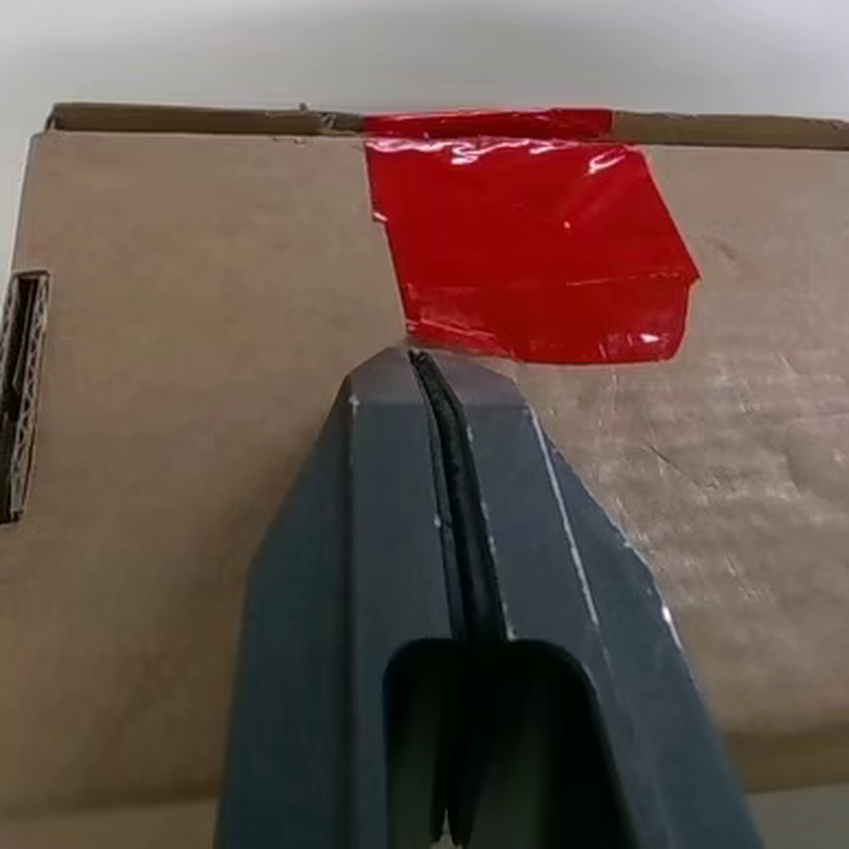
<question>narrower than 4 inches, the red tape seen at (x=536, y=246)?</question>
<answer>yes</answer>
<question>Out of the red tape seen at (x=536, y=246) and the box seen at (x=828, y=477), which one is the farther away?</question>
<answer>the red tape</answer>
